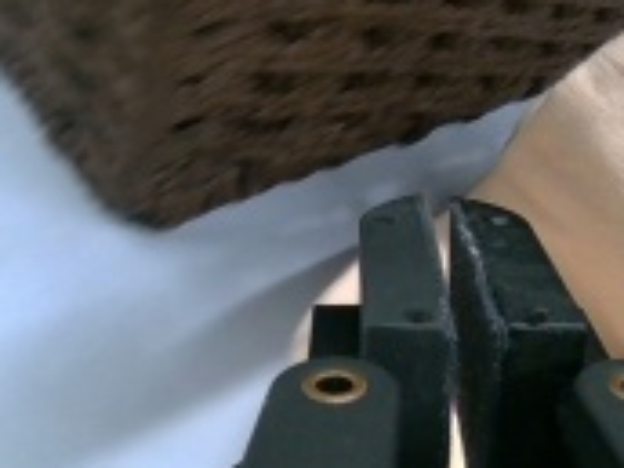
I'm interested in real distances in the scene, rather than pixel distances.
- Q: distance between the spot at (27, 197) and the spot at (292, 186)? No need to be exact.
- Straight line: 0.06 metres.
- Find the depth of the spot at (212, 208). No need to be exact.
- 0.18 metres from the camera.
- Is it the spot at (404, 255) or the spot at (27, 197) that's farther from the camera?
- The spot at (27, 197) is further.
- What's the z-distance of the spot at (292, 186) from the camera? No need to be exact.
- Roughly 0.19 metres from the viewpoint.
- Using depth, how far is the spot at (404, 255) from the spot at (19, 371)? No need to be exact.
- I get 0.09 metres.
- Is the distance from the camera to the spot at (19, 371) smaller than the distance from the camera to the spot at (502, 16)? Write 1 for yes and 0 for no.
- 1
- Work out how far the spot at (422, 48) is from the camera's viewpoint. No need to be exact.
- It's roughly 0.19 metres from the lens.
